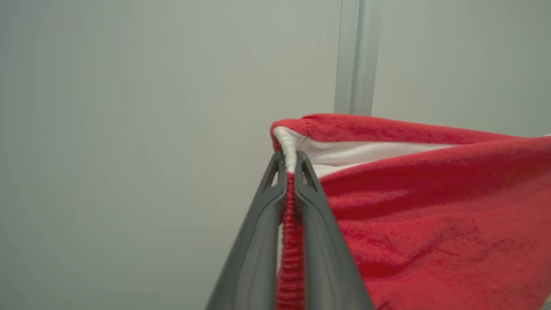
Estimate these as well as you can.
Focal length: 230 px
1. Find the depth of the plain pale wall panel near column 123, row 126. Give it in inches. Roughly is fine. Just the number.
12
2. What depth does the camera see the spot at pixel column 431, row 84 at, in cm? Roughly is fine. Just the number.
39
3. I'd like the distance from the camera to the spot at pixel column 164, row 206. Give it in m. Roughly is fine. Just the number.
0.33
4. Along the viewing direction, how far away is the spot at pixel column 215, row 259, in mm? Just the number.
368
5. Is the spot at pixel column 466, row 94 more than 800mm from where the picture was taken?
No
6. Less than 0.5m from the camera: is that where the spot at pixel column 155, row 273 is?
Yes
